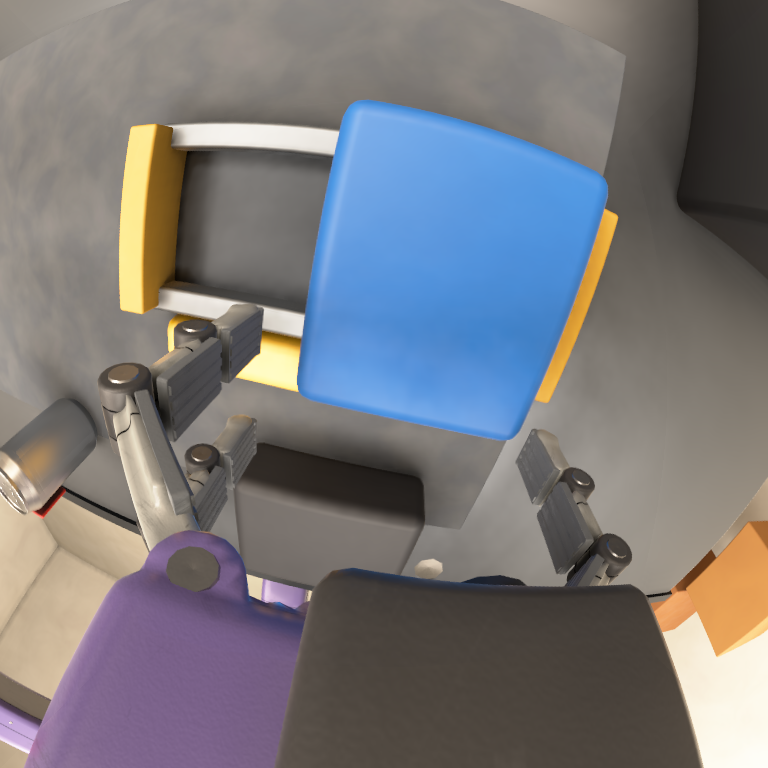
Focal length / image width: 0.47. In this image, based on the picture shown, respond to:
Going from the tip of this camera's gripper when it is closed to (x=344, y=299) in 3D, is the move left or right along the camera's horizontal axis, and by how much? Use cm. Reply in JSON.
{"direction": "left", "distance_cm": 1.9}

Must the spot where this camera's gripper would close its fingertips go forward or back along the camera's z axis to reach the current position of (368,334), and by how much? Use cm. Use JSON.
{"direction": "back", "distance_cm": 2.4}

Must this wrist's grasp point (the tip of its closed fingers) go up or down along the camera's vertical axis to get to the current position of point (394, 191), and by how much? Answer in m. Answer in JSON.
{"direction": "up", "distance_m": 0.079}

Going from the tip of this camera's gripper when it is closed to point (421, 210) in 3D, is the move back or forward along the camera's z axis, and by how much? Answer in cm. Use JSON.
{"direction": "back", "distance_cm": 4.5}

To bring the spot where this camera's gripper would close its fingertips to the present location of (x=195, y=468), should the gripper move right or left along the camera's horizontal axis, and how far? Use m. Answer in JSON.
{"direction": "left", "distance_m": 0.078}

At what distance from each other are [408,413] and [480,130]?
0.109 m

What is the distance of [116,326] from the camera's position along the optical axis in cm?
23.1

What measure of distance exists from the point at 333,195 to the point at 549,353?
0.320 feet

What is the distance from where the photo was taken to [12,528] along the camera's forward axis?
155.3cm

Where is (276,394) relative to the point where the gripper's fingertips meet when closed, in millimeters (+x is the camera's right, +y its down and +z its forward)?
(-82, -9, 97)

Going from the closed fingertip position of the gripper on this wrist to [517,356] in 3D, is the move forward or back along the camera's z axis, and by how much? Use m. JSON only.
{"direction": "back", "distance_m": 0.024}

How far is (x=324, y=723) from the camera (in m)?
0.013

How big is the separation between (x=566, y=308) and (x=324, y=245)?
9.0cm

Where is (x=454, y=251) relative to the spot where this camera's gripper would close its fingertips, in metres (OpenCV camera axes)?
(0.019, -0.061, -0.040)

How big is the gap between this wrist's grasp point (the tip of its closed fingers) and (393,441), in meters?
0.113

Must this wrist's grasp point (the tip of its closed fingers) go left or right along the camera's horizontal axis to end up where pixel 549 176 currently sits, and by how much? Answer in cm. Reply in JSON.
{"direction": "right", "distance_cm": 5.1}

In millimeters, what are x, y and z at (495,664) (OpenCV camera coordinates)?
(7, 18, 18)

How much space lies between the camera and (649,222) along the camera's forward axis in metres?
0.177

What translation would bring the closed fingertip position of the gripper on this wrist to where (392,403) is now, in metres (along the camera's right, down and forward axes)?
(-0.001, -0.008, -0.011)

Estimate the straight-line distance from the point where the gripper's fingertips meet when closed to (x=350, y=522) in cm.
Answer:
11.5
